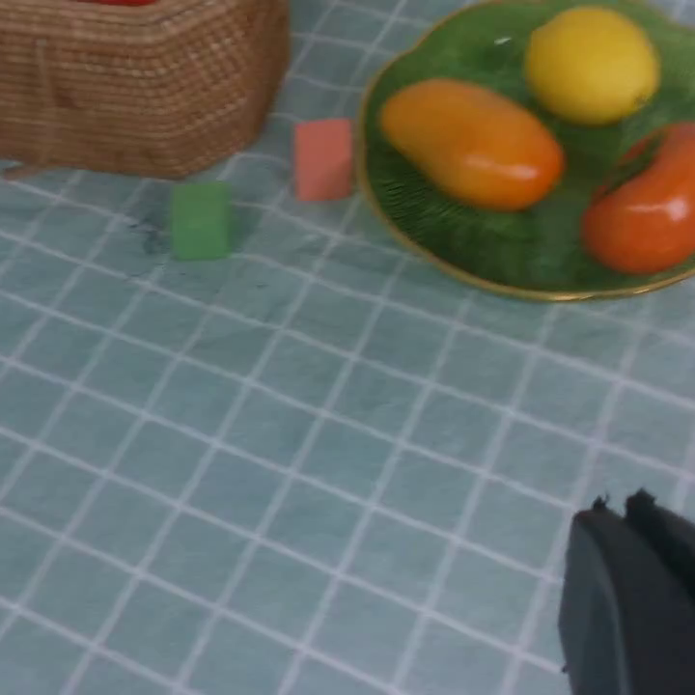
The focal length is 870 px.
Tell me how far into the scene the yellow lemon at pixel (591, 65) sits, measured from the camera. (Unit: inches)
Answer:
21.5in
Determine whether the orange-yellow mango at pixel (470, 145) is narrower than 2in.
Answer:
No
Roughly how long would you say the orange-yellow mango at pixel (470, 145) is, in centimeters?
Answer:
11.9cm
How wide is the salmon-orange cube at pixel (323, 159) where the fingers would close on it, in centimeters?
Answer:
3.7cm
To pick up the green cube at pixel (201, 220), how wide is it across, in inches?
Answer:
1.5in
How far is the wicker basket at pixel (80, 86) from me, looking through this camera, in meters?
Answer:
0.567m
